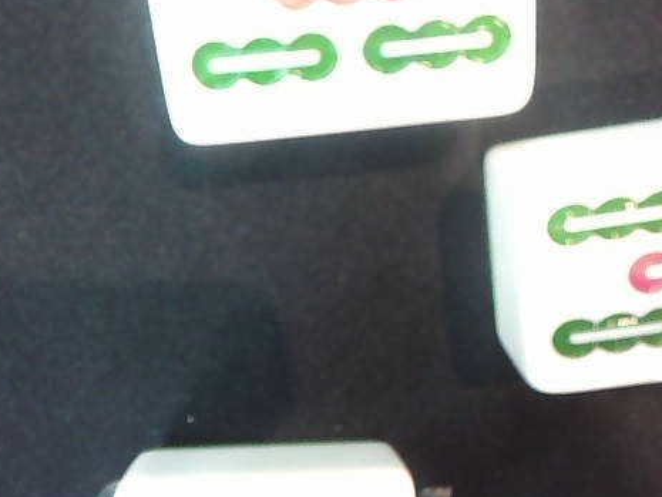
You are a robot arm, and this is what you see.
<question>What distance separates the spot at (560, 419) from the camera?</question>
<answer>4.4 inches</answer>
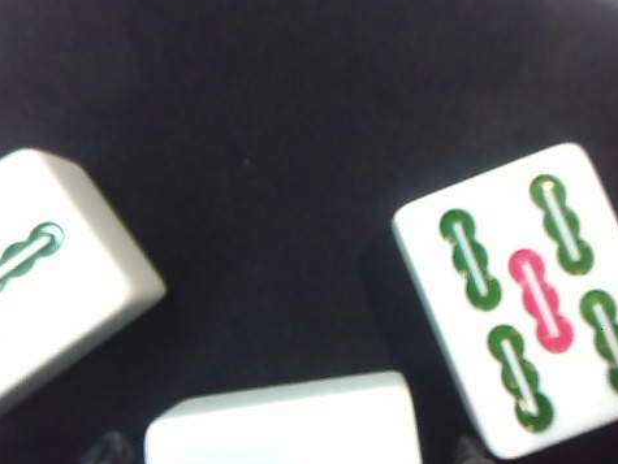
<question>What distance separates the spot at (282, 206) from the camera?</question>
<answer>4.7 inches</answer>
